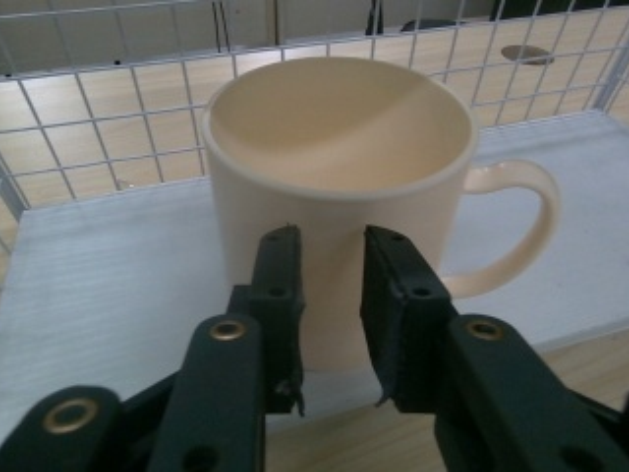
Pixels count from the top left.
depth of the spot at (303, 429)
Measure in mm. About 168 millimetres
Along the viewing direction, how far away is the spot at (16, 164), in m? About 0.28 metres
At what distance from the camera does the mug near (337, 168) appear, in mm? About 190 millimetres
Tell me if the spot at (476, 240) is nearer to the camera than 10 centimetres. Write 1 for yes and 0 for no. 0
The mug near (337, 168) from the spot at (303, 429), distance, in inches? About 4 inches
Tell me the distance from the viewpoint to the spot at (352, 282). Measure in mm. About 117 millimetres
